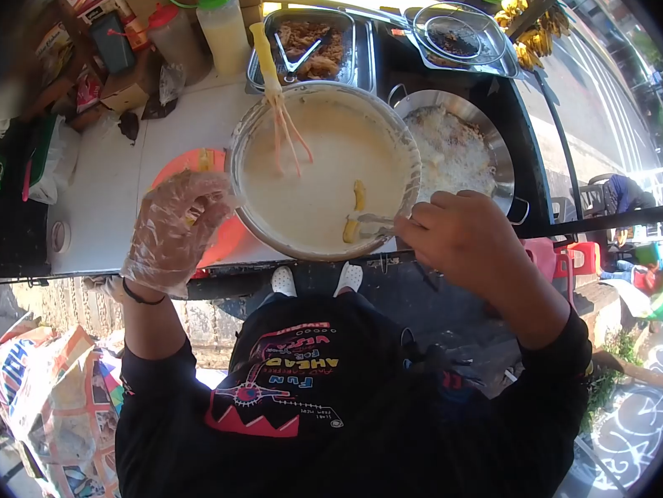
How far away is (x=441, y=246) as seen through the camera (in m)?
0.221

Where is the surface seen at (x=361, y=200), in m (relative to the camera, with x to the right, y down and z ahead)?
(0.049, -0.080, 0.417)

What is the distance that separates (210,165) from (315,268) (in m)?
1.051

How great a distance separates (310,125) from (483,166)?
0.564 m

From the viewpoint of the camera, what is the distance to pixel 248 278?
107.9cm

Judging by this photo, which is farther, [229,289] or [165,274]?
[229,289]

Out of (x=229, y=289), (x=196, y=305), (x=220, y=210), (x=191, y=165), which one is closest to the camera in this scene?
(x=220, y=210)

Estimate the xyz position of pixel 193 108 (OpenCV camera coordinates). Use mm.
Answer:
(-300, -307, 437)

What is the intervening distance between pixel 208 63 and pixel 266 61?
0.935 ft

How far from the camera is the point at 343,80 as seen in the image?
0.479 meters

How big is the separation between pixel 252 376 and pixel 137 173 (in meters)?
0.489

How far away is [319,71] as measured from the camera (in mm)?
457

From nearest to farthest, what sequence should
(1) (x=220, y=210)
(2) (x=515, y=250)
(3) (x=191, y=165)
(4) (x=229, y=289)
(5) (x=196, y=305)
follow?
(2) (x=515, y=250), (1) (x=220, y=210), (3) (x=191, y=165), (4) (x=229, y=289), (5) (x=196, y=305)

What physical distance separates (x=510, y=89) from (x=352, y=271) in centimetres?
117.5

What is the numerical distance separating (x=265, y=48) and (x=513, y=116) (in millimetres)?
806

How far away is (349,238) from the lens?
1.347 ft

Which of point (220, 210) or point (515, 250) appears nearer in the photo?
point (515, 250)

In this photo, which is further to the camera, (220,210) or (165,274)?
(220,210)

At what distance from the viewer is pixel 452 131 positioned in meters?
0.645

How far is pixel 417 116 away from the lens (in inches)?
24.98

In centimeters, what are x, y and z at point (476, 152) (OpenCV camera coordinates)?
(44.4, -29.3, 65.3)

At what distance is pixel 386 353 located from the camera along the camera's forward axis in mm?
317

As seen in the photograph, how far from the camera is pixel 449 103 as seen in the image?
0.549 m
